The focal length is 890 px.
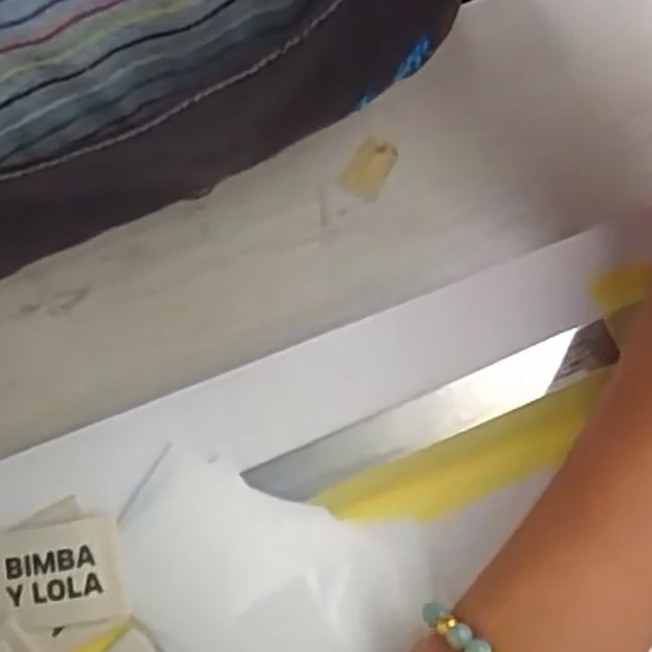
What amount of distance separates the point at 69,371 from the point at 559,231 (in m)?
0.200

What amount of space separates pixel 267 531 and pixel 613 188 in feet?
0.636

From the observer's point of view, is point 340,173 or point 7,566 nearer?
point 7,566

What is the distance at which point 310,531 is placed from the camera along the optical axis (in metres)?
0.307

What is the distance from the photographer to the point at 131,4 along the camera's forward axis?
0.251 m

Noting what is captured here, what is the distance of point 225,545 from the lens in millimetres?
305

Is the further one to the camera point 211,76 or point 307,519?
point 307,519

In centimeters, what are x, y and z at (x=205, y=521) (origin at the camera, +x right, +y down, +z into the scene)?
(-4.2, 6.9, 30.7)

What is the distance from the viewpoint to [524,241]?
358mm

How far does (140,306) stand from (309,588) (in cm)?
12.7

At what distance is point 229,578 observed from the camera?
301 millimetres

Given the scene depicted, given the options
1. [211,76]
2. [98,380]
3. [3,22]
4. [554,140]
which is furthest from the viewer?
[554,140]

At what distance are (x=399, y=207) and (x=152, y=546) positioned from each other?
0.164 metres

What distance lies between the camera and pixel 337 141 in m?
0.369

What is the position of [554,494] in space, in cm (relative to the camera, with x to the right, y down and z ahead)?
(6.9, 5.1, 27.0)

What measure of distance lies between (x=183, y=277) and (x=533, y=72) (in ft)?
0.559

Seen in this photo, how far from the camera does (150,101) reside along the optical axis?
0.274m

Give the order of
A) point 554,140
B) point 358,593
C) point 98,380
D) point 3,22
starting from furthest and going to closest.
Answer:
point 554,140 > point 98,380 > point 358,593 > point 3,22

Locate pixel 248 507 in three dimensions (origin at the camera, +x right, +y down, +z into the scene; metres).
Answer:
(-0.027, 0.064, 0.309)

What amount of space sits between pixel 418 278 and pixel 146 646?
172 millimetres

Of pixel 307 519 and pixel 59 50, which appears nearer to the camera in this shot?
pixel 59 50

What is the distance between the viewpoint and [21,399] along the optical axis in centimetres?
33.5

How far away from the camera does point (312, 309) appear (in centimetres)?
35.1
